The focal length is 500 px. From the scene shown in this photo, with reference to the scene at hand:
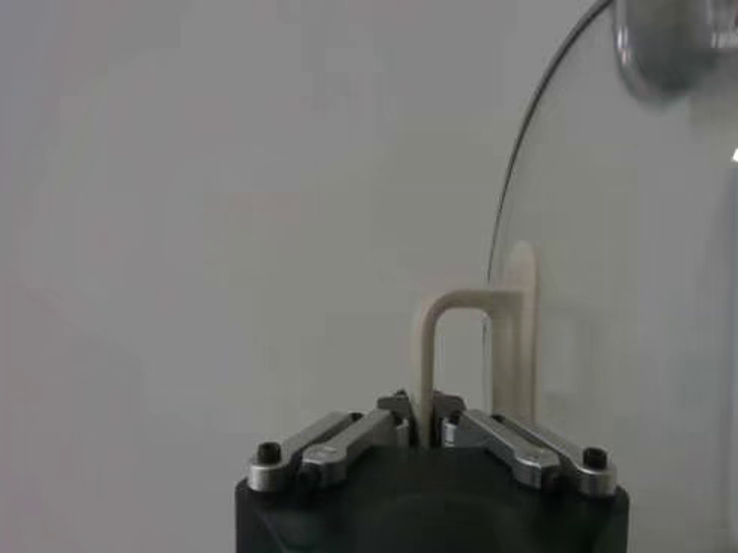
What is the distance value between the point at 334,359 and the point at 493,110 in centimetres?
36.0

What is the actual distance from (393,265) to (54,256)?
1.440 feet

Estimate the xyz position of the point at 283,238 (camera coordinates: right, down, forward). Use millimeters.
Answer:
(-106, -48, 628)

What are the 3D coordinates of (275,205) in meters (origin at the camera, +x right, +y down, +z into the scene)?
(-0.115, -0.089, 0.628)

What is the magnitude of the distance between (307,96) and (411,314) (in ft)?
0.976

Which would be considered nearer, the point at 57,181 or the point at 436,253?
the point at 436,253

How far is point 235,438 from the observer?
2.113ft

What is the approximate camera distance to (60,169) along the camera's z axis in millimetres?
656

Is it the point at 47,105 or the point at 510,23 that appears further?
the point at 47,105

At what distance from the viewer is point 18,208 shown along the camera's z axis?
0.661 meters

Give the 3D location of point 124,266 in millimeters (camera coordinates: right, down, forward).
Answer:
(-315, -13, 657)

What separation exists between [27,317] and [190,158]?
0.299 m

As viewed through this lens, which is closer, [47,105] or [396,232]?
[396,232]

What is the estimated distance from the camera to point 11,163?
0.659 metres

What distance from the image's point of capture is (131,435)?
658mm

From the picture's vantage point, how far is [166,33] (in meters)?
0.638

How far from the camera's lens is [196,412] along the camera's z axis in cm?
64.7

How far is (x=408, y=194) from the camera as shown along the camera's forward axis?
60.1 cm

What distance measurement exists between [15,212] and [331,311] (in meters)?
0.430

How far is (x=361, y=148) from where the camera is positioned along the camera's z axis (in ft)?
2.000

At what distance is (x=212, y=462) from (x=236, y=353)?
14.5 cm
